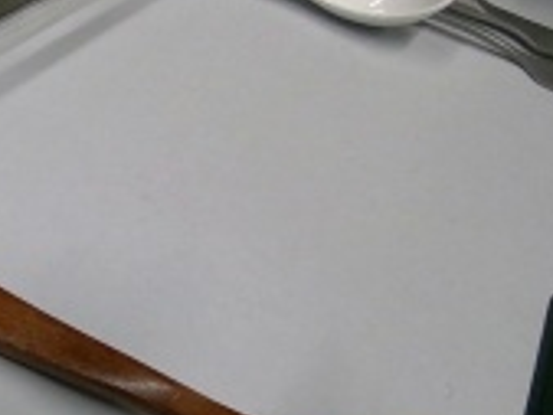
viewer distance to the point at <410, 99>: 27.6 centimetres
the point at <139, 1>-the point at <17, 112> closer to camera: The point at <17, 112>
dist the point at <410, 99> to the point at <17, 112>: 14.1 centimetres
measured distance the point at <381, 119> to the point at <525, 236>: 6.2 centimetres
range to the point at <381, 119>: 26.2 centimetres
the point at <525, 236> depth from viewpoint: 23.2 centimetres
